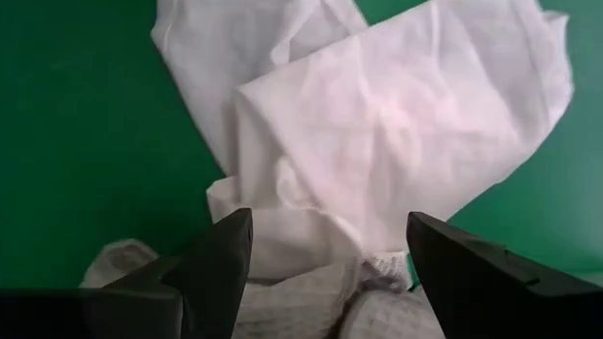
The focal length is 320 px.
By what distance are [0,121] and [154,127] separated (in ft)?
0.25

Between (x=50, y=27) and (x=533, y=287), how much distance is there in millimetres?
232

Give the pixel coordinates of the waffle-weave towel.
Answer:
(308,308)

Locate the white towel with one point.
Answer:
(396, 118)

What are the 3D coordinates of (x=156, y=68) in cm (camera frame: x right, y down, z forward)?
(-8.4, -5.8, 18.1)

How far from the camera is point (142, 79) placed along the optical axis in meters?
0.18

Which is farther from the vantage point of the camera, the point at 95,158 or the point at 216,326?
the point at 95,158

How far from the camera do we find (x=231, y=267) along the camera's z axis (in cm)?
8.2

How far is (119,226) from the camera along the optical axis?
0.586 feet

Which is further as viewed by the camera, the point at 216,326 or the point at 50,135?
the point at 50,135

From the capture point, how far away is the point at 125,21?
0.18 meters

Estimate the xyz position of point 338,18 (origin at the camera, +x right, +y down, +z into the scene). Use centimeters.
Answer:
(2.3, -9.3, 19.3)

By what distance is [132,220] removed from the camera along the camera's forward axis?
18.0 centimetres

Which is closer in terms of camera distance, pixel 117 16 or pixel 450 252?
pixel 450 252

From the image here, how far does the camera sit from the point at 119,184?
17.8cm

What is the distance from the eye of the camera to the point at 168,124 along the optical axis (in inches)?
7.16

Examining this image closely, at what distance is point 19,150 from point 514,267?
8.79 inches

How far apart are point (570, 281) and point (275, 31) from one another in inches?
6.91

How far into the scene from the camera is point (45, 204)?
170mm
